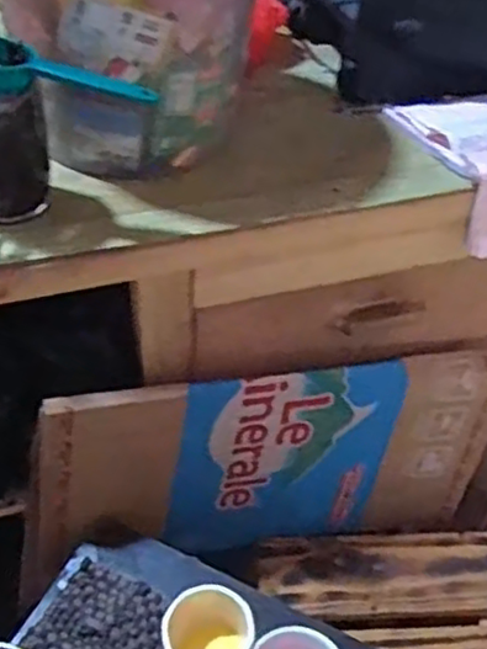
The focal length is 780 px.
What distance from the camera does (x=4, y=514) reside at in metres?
0.845

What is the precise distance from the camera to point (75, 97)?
0.688 metres

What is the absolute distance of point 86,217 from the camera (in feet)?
2.249

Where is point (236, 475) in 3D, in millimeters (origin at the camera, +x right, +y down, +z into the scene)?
(-8, 167, 851)

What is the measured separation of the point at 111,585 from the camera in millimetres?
746

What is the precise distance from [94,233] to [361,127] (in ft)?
1.048

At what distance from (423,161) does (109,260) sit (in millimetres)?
326

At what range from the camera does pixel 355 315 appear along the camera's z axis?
0.821 metres

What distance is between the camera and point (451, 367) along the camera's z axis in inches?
33.82

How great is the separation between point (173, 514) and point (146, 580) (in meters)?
0.115

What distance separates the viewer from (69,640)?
708mm

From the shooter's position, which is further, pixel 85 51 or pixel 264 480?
pixel 264 480

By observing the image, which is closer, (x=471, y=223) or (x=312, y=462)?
(x=471, y=223)

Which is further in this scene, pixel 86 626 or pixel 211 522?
pixel 211 522

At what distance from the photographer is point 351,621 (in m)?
0.874

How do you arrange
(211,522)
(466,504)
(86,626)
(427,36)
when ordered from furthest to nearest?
(466,504) > (211,522) > (427,36) > (86,626)

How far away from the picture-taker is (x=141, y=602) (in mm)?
728

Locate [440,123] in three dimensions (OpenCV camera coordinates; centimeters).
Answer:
(20.0, -20.4, 79.9)

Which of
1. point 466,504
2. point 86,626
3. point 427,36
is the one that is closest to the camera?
point 86,626

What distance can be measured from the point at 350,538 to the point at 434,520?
0.396ft

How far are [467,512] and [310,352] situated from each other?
415 millimetres

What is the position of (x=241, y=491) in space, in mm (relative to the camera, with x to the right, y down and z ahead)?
(-3, 189, 870)

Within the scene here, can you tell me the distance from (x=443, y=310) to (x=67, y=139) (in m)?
0.432
